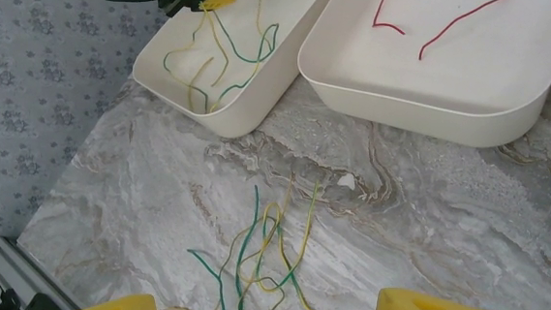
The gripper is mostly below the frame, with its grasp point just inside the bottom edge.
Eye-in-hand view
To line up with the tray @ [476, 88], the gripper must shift right.
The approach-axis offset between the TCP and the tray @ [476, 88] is 33.4 cm.
